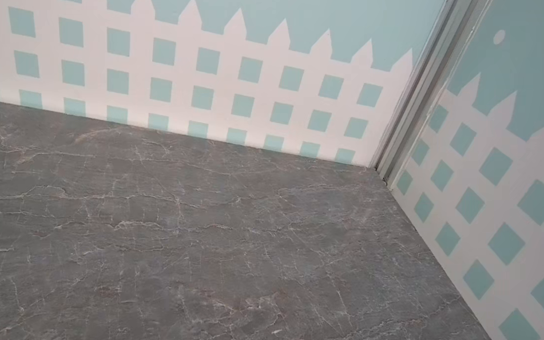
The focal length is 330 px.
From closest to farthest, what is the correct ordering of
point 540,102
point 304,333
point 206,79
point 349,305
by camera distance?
point 304,333 < point 349,305 < point 540,102 < point 206,79

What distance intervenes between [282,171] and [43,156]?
283mm

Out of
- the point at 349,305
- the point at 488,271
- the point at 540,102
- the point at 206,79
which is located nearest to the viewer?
the point at 349,305

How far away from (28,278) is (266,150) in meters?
0.327

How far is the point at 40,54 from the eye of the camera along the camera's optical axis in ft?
1.356

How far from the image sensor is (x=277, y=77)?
480mm

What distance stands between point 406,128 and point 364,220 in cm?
18.9

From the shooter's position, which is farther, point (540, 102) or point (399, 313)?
point (540, 102)

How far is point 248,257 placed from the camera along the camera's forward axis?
12.04 inches

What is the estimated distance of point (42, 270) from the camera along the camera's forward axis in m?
0.231

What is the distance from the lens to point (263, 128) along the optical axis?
0.516m

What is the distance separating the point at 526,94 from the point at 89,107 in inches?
20.75

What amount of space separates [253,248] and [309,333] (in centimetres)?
8.9

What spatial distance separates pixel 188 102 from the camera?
478 mm

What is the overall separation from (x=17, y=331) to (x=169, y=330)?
96 mm

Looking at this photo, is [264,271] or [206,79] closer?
[264,271]

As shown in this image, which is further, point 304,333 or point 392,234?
point 392,234

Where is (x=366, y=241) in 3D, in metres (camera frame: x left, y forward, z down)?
(-0.100, 0.377, 0.074)

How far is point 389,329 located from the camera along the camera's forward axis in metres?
0.286

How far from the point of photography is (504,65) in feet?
1.330

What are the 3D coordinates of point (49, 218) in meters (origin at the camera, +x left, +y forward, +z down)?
(0.198, 0.271, 0.040)

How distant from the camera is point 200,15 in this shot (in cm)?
42.4

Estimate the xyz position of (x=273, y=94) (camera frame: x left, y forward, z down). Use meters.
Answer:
(0.002, 0.492, -0.101)
